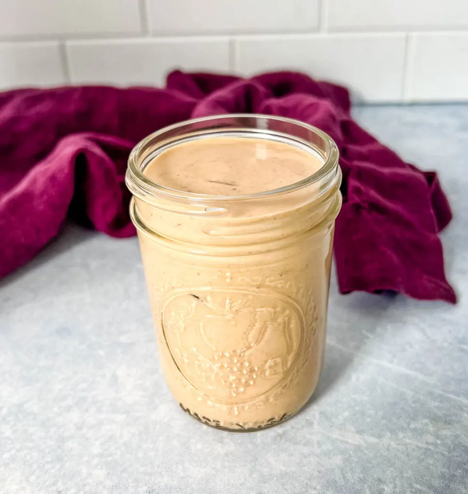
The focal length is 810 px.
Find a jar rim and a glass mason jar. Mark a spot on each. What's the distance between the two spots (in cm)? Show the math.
Jar rim: at (169, 193), depth ~ 26.6 cm
Glass mason jar: at (240, 277), depth ~ 27.3 cm
Difference in the image plane ~ 3.6 cm
Depth difference = 27.3 - 26.6 = 0.7 cm
Total distance = sqrt(difference in the image plane**2 + depth difference**2) = sqrt(3.6**2 + 0.7**2) = 3.7 cm
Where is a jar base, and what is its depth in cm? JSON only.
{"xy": [237, 425], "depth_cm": 30.6}
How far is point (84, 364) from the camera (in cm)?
34.3
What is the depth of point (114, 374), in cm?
33.7
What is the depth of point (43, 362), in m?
0.35
